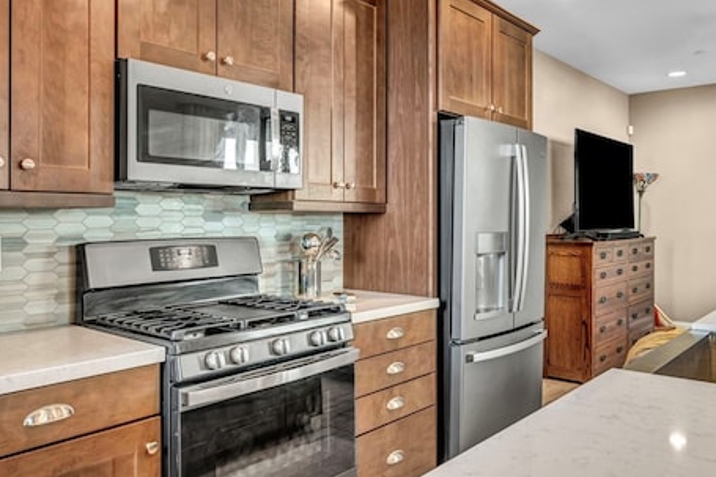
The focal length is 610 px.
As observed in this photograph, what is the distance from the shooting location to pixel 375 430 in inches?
102

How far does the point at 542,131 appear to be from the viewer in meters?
4.97

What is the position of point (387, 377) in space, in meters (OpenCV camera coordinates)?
(0.13, 0.60, 2.64)

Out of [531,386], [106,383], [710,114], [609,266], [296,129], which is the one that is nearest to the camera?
[106,383]

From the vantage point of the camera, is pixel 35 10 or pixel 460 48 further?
pixel 460 48

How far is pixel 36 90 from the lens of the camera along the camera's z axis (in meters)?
1.90

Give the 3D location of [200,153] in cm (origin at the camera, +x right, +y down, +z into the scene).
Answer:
(-58, -32, 229)

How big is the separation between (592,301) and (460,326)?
2.15m

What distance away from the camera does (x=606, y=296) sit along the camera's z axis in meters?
4.75

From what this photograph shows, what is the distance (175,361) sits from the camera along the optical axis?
6.04 feet

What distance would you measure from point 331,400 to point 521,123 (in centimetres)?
208

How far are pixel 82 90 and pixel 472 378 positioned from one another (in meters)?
2.05

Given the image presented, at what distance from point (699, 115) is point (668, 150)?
47 centimetres

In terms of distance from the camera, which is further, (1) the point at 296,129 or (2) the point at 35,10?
(1) the point at 296,129

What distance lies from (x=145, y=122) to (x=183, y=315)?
2.24 ft

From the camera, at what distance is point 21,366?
5.37 feet

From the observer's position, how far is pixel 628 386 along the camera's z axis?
4.01ft

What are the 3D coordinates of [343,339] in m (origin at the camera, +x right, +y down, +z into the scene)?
(-0.05, 0.38, 2.34)

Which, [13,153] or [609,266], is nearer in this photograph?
[13,153]

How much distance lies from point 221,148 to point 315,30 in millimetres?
776

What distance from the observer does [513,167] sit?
10.1 ft

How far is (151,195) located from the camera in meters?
2.48

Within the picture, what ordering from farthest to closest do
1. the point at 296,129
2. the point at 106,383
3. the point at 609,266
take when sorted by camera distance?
the point at 609,266
the point at 296,129
the point at 106,383
